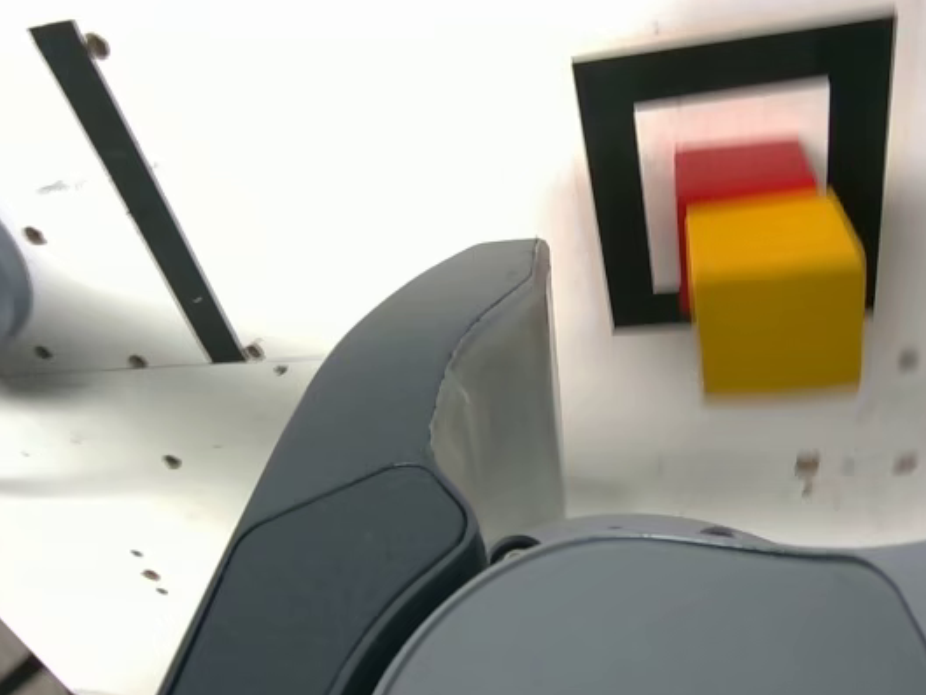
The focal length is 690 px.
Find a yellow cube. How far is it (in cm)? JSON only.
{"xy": [778, 259], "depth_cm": 16.9}
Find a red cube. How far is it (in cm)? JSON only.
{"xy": [711, 172], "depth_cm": 21.0}
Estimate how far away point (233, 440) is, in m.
0.34
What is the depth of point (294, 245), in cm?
27.6
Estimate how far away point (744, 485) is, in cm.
31.0
